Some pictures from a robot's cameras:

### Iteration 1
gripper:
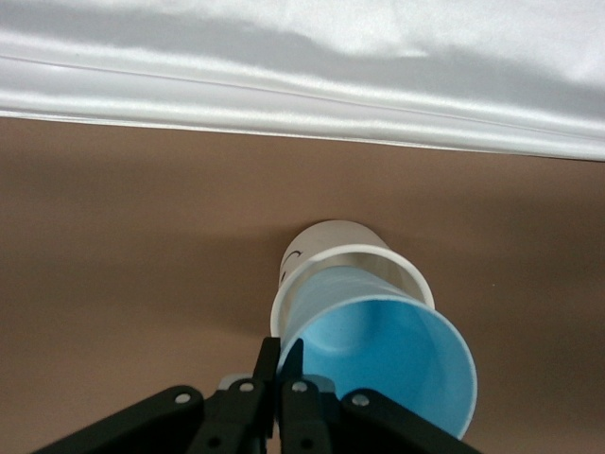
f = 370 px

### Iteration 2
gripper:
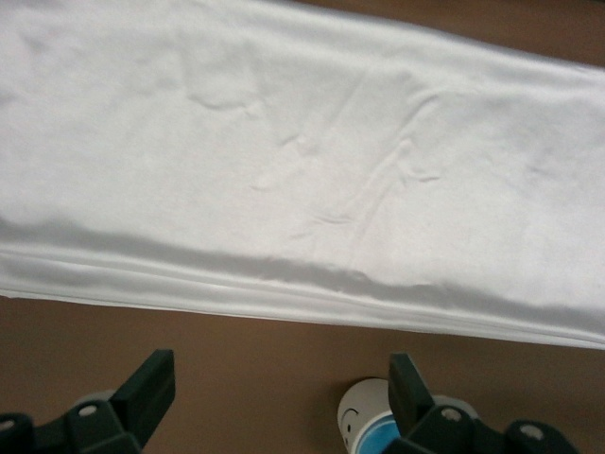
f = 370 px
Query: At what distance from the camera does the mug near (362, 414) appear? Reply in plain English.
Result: Relative to the camera, the mug near (362, 414) sits at a depth of 14.5 inches.
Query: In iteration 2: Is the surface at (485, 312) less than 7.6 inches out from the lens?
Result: no
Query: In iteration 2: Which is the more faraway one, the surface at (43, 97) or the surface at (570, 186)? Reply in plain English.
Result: Of the surface at (43, 97) and the surface at (570, 186), the camera is farther from the surface at (570, 186).
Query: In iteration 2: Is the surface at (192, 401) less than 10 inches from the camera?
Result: no
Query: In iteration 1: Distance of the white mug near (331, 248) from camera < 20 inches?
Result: yes
